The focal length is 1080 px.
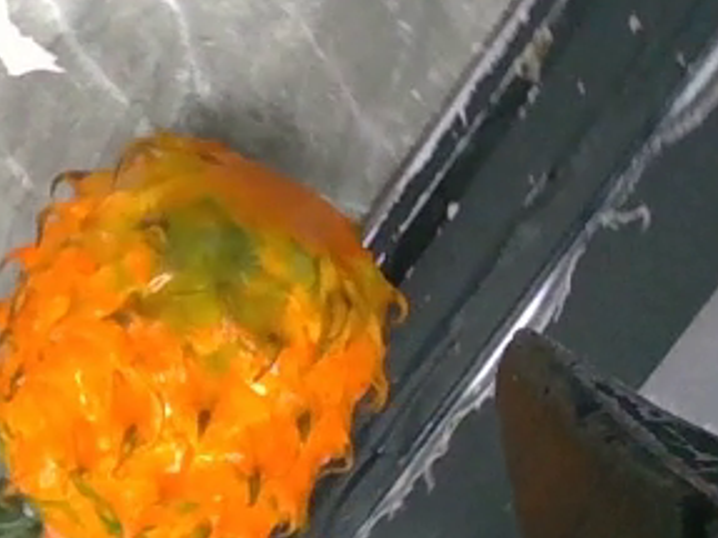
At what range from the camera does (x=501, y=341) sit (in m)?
0.36

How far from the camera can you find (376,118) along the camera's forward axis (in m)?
0.32

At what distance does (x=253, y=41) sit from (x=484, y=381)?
0.14m

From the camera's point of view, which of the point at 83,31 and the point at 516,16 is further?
the point at 516,16

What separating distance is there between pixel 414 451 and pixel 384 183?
0.10 metres

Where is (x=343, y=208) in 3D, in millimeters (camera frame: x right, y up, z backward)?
(-5, 19, -333)

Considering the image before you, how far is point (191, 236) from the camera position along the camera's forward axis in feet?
0.81

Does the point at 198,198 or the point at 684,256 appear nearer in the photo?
the point at 198,198

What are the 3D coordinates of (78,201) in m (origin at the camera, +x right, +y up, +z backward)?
(-0.072, 0.017, -0.270)

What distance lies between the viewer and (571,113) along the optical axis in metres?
0.34

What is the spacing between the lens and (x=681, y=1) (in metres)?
0.33

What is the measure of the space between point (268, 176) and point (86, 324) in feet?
0.20

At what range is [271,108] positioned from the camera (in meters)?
0.32

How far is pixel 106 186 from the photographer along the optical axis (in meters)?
0.27

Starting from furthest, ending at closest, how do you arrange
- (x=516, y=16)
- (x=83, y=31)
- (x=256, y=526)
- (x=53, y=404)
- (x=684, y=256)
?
1. (x=684, y=256)
2. (x=516, y=16)
3. (x=83, y=31)
4. (x=256, y=526)
5. (x=53, y=404)

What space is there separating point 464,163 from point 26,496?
0.536 ft

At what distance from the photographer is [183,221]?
25.0 centimetres

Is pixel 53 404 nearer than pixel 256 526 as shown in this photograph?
Yes

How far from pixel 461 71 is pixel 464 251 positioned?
0.190 ft

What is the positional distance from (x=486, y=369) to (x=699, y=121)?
0.10 metres

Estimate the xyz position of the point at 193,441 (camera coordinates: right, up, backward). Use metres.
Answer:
(-0.038, -0.039, -0.247)

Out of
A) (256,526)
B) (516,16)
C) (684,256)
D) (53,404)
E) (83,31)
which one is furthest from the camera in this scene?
(684,256)

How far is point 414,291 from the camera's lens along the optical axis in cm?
35.0
